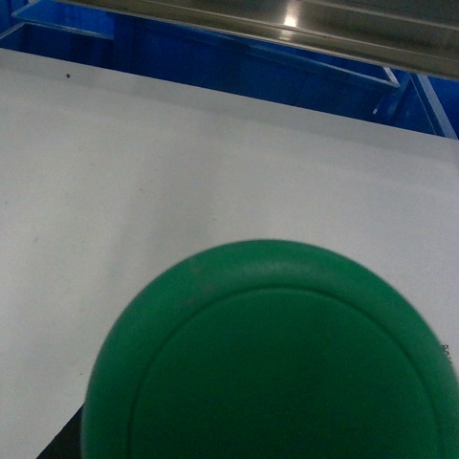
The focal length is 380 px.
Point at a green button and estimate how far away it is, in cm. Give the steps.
Position in the image: (278, 354)
Edge pixels: (101, 349), (444, 349)
Span in pixels = 444 − 101 = 343 px
Actual span ≈ 6.0 cm
Depth = focal length × actual span ÷ span in pixels = 380 × 6.0 ÷ 343 = 6.6 cm
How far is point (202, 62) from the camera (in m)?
0.641
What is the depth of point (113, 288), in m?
0.262
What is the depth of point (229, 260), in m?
0.068
